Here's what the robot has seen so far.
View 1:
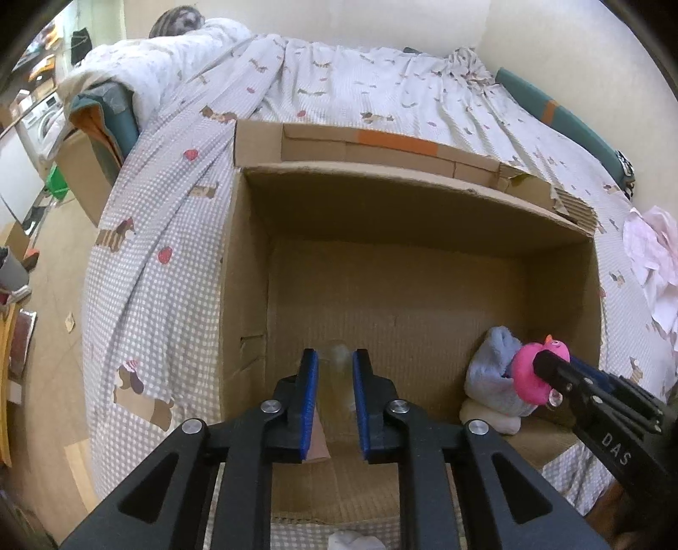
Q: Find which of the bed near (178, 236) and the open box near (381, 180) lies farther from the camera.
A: The bed is more distant.
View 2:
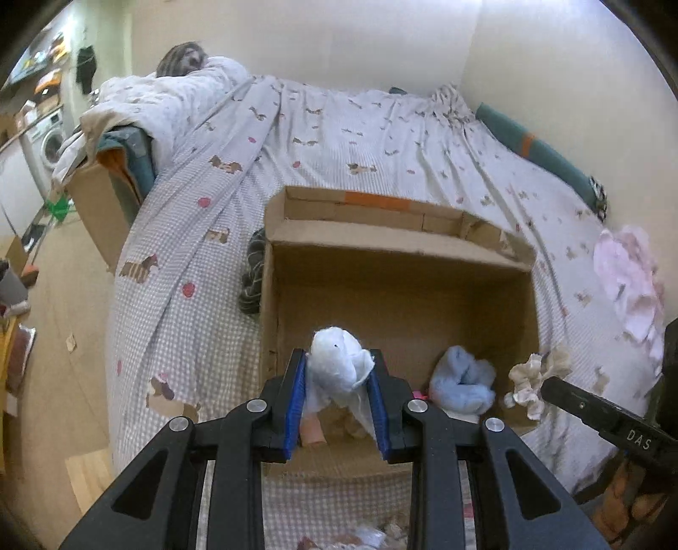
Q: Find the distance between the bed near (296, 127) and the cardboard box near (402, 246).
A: ~0.705 meters
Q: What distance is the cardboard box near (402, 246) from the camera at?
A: Roughly 0.220 meters.
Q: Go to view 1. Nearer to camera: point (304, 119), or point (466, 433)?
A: Point (466, 433) is closer.
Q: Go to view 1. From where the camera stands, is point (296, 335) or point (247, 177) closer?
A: The nearer one is point (247, 177).
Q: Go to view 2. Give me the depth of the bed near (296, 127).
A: Looks like 0.710 meters.
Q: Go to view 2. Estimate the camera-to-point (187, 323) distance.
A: About 0.297 meters from the camera.
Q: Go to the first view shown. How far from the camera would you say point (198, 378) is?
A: That's 0.201 meters.
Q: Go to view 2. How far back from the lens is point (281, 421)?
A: Roughly 0.075 meters from the viewpoint.
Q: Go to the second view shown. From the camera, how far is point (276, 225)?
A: Close to 0.213 meters.
